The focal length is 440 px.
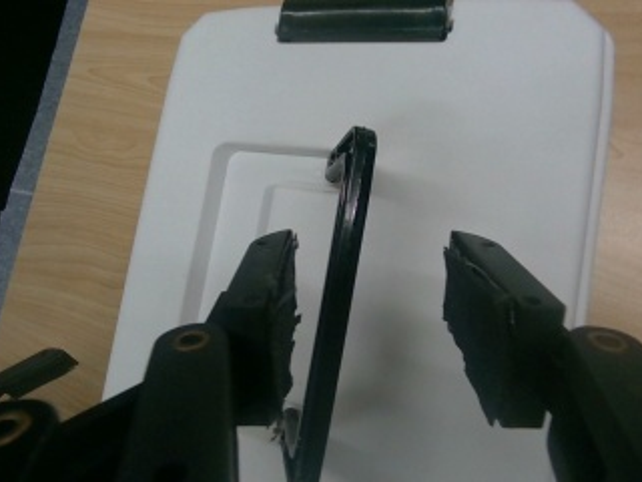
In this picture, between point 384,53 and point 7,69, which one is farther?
point 7,69

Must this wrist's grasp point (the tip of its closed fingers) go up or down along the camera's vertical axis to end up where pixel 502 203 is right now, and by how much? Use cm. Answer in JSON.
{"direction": "up", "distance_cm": 2.1}

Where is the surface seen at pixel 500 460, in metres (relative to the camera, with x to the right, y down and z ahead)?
(0.057, 0.069, 0.135)

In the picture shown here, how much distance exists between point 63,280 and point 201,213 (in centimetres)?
28.2

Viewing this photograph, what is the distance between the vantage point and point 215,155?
0.186 meters

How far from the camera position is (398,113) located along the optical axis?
15.8 centimetres

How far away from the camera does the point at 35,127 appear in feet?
4.052

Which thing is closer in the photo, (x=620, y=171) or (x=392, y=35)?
(x=392, y=35)

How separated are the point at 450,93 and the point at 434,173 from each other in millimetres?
29

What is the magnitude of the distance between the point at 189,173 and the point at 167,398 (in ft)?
0.469

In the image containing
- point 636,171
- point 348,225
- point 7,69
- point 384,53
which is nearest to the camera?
point 348,225

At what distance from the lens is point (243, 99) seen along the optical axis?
182 millimetres

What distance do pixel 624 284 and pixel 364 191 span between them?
0.211m

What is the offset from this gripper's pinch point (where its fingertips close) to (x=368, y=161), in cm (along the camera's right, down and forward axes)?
(0.1, -3.0, 0.8)

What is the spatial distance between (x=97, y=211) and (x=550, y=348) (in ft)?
1.304

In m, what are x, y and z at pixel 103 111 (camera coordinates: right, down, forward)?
(-0.197, -0.118, 0.399)

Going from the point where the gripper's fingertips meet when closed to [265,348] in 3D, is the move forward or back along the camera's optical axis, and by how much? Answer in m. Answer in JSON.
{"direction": "back", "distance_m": 0.036}

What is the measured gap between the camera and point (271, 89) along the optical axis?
17.8 centimetres

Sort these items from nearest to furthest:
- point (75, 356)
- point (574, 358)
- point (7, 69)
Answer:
1. point (574, 358)
2. point (75, 356)
3. point (7, 69)

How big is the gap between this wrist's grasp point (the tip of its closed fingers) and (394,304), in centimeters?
4.7

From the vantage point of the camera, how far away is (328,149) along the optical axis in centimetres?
16.8

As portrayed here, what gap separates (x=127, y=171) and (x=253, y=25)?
0.244 m

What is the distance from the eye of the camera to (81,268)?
0.389 m

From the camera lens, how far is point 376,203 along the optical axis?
15.9 cm

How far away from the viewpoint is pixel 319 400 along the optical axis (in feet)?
0.382

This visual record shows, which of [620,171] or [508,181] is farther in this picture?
[620,171]

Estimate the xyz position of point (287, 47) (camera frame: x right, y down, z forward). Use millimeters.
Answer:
(-13, -78, 176)
